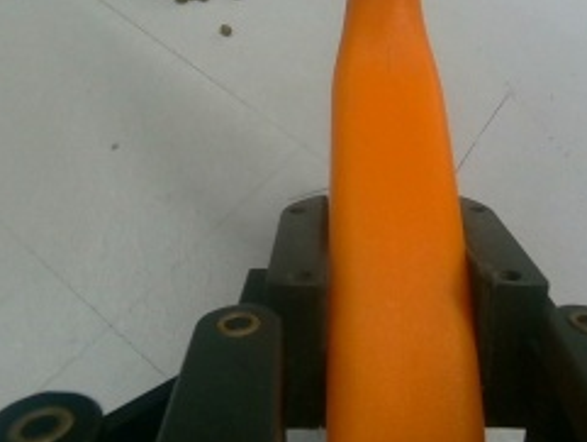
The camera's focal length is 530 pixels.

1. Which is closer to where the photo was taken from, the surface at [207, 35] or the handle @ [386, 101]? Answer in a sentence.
Out of the surface at [207, 35] and the handle @ [386, 101], closest to the camera is the handle @ [386, 101].
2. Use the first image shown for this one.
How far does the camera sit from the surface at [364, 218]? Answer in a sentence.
Judging by eye, the surface at [364, 218] is 9.0 centimetres from the camera.
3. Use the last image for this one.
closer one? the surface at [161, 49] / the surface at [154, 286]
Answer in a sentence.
Measured from the camera, the closer of the surface at [161, 49] and the surface at [154, 286] is the surface at [154, 286].
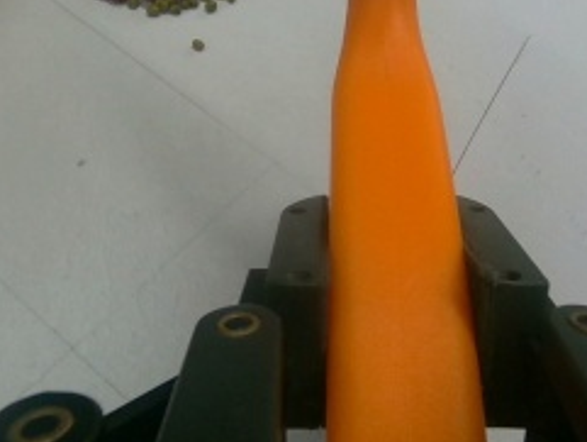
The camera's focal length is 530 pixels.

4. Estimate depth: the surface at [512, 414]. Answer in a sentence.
The range from the camera to the surface at [512, 414] is 7.8 centimetres.
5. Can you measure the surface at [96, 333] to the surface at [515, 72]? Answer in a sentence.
The Euclidean distance from the surface at [96, 333] to the surface at [515, 72] measures 20.8 centimetres.
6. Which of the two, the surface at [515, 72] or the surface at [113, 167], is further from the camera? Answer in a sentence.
Of the surface at [515, 72] and the surface at [113, 167], the more remote from the camera is the surface at [515, 72].
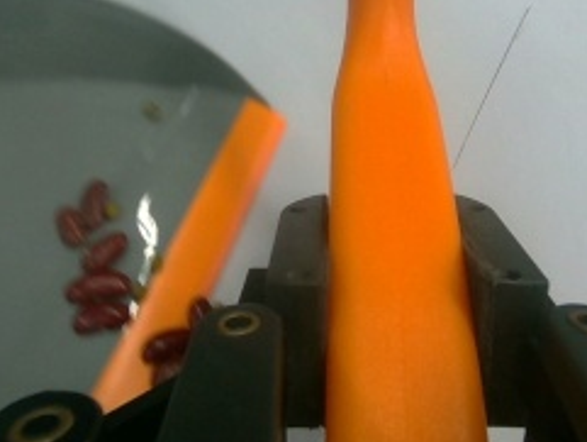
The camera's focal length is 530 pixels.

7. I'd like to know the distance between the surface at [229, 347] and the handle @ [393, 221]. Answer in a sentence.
The handle @ [393, 221] lies at a distance from the surface at [229, 347] of about 3.7 centimetres.
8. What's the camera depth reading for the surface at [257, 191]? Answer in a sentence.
From where the picture was taken, the surface at [257, 191] is about 18.7 centimetres away.
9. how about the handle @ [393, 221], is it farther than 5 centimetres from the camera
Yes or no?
Yes
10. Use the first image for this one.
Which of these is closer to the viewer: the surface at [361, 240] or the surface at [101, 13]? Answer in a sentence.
Of the two, the surface at [361, 240] and the surface at [101, 13], the one nearest the camera is the surface at [361, 240].
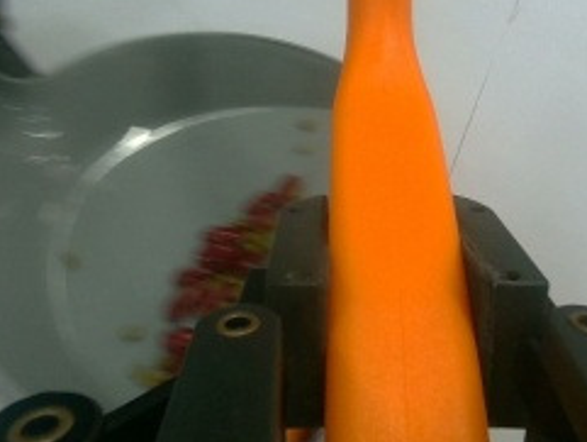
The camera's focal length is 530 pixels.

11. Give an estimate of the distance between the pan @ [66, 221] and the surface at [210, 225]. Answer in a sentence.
The real-world distance between the pan @ [66, 221] and the surface at [210, 225] is approximately 6.2 centimetres.
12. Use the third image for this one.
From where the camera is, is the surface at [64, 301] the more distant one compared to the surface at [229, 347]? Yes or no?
Yes
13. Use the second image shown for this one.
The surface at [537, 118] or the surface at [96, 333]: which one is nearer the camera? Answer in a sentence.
Of the surface at [96, 333] and the surface at [537, 118], the one nearer the lens is the surface at [96, 333].
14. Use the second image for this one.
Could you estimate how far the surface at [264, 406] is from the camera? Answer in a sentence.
The distance between the lens and the surface at [264, 406] is 5.7 centimetres.
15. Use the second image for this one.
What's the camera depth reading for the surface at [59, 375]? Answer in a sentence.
The camera sees the surface at [59, 375] at a depth of 15.9 centimetres.
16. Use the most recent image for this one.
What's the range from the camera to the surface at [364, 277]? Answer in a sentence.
In camera coordinates, the surface at [364, 277] has a depth of 8.4 centimetres.
